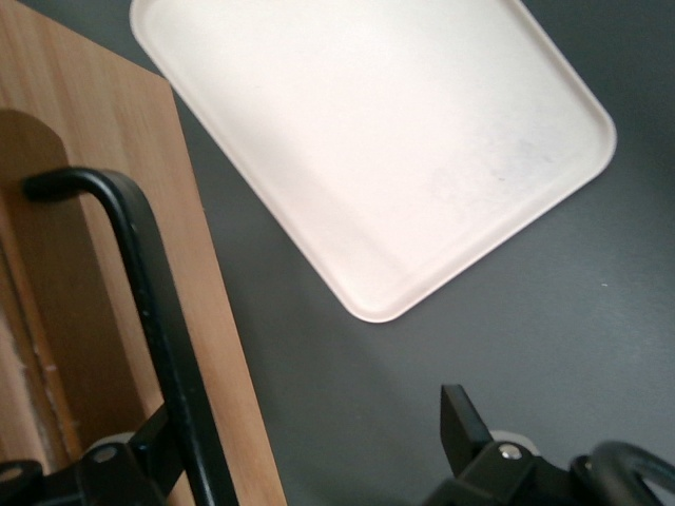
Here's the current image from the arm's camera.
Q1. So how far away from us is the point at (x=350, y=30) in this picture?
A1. I'd estimate 35.5 centimetres.

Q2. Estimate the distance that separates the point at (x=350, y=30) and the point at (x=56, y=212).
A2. About 30.4 centimetres, straight-line.

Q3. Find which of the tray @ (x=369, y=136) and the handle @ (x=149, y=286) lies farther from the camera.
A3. Farther: the tray

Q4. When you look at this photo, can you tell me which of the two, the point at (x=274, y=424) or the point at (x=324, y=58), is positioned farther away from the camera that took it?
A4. I'd go with the point at (x=274, y=424).

